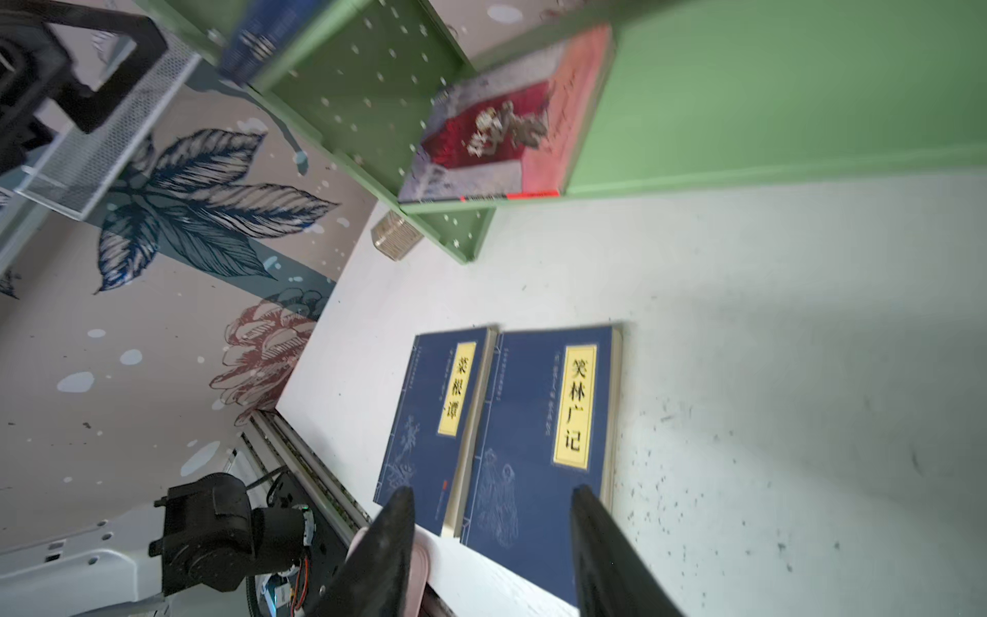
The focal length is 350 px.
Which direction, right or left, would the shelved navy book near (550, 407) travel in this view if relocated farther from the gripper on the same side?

Right.

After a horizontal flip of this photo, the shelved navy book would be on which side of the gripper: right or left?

Left.

